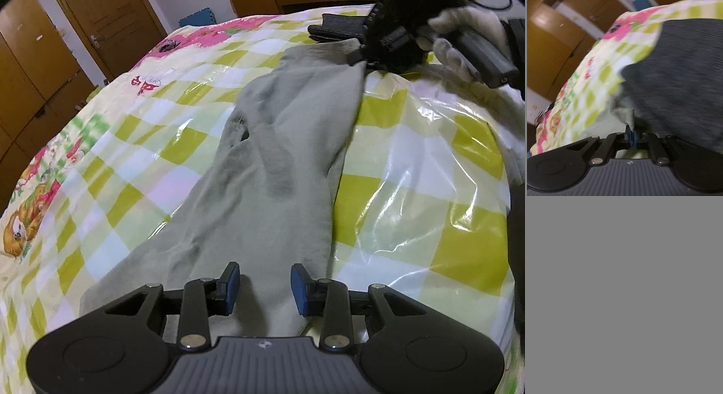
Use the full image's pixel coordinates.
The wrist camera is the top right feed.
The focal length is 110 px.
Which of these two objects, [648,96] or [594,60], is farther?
[594,60]

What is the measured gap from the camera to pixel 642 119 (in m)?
0.134

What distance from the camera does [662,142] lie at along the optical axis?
0.261 ft

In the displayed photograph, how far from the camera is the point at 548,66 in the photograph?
1.797 metres

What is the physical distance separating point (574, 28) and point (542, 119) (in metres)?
1.642

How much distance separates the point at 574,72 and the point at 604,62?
610 mm

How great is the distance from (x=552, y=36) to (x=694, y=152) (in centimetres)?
236.2

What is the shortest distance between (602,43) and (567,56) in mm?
1493

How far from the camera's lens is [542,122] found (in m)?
1.202

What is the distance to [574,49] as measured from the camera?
6.018ft

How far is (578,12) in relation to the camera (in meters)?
1.846

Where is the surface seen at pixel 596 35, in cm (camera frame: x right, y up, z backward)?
(-67.6, 145.4, -226.0)

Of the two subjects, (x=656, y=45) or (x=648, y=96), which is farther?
(x=656, y=45)

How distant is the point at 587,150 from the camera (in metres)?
0.066

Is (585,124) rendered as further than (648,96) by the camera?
Yes

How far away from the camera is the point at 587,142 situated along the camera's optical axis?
78mm

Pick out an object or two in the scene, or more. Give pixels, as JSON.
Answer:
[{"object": "folded dark garment", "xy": [699, 72]}]

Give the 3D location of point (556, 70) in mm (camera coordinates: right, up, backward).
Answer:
(-1365, 550, -1898)
